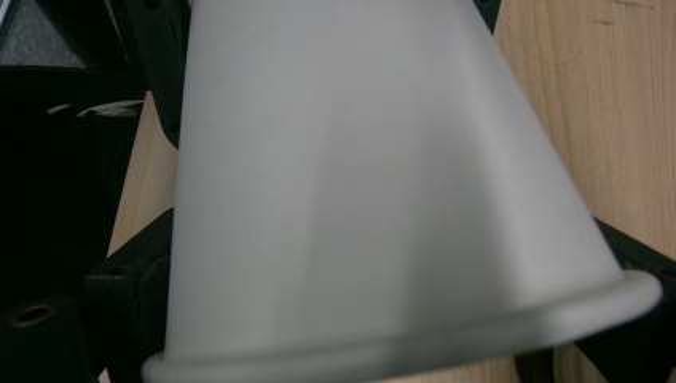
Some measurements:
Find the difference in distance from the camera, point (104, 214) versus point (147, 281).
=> 0.193 m
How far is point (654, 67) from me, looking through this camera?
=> 0.233 m
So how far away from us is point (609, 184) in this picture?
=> 0.209 m
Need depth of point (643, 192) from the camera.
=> 0.209 m
